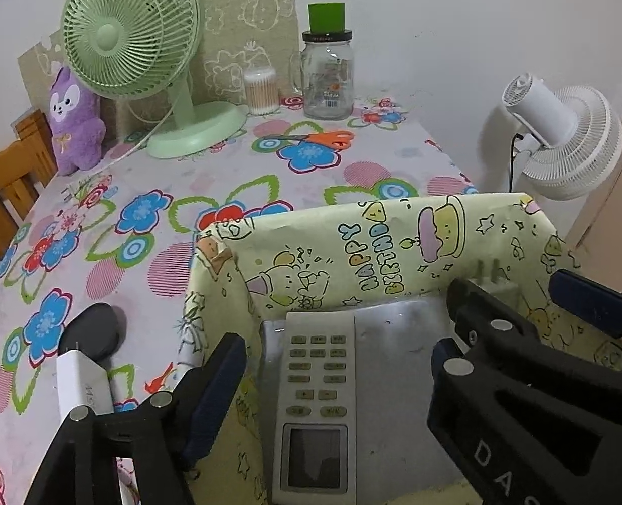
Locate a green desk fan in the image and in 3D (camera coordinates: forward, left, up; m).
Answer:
(133, 32), at (0.241, 0.209, 0.249)

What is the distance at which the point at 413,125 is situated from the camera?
0.430 metres

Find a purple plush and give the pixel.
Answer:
(75, 123)

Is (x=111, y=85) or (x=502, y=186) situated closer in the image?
(x=111, y=85)

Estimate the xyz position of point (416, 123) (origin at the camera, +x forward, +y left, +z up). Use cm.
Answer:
(43.4, -16.1, 20.4)

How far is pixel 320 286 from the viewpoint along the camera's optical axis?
0.185 m

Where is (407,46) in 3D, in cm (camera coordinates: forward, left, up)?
(48.5, -17.9, 40.7)

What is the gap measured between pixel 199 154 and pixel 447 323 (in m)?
0.386

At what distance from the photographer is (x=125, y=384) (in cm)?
19.4

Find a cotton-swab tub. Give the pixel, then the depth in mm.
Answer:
(262,91), 458 mm

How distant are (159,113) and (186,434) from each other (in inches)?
24.32

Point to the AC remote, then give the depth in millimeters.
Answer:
(316, 413), 152 millimeters

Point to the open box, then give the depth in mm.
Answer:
(434, 228), 162 mm

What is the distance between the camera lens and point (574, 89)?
42.2 centimetres

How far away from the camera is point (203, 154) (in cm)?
41.1

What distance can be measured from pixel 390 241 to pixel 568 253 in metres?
0.104

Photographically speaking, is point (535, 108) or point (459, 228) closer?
point (459, 228)

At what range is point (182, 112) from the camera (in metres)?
0.425

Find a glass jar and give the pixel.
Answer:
(328, 77)

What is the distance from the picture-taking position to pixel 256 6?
16.00 inches

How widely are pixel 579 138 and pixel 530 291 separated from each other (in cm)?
52.5

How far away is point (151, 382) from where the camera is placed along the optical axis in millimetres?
195

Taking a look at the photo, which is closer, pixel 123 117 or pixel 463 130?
pixel 123 117
